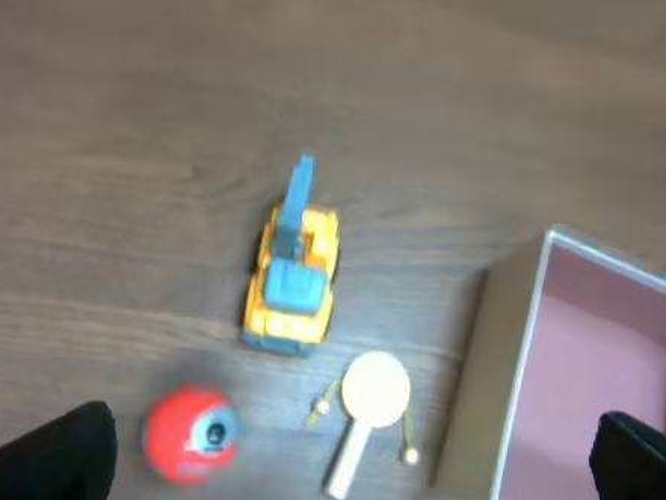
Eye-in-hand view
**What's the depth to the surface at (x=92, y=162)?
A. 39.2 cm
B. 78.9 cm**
A. 39.2 cm

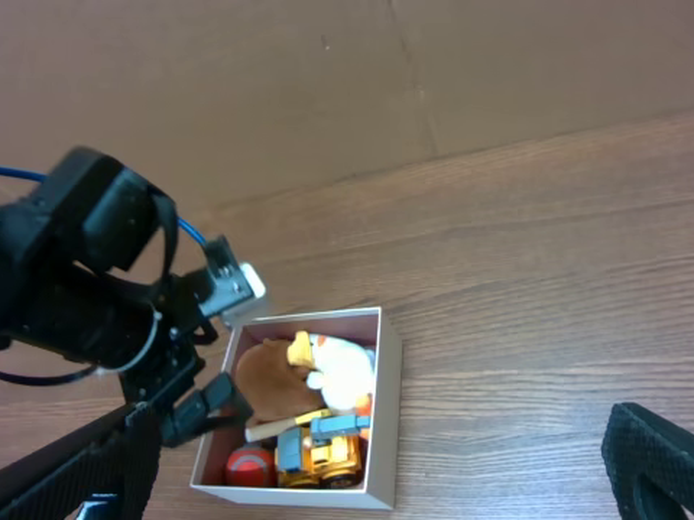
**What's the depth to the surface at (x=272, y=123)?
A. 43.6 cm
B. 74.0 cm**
B. 74.0 cm

